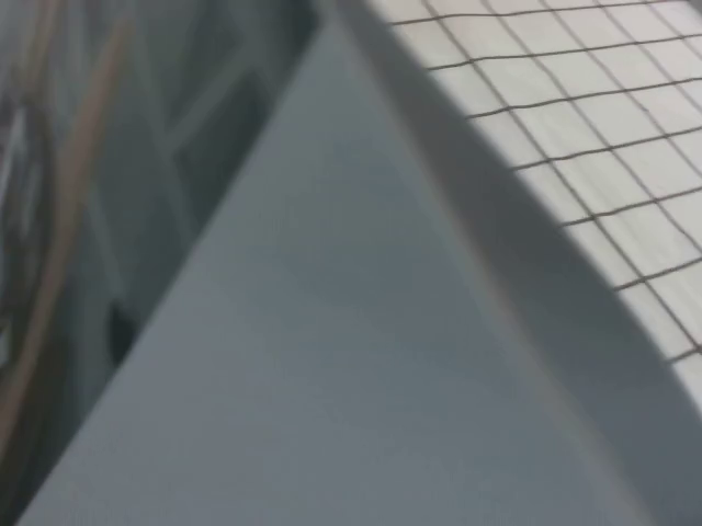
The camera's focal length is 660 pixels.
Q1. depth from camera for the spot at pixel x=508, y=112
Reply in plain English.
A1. The picture puts the spot at pixel x=508, y=112 at a depth of 42.5 centimetres.

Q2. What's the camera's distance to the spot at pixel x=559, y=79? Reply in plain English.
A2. The spot at pixel x=559, y=79 sits 47.0 centimetres from the camera.

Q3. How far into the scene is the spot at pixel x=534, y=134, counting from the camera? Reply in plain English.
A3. The z-distance from the camera to the spot at pixel x=534, y=134 is 42.0 centimetres.

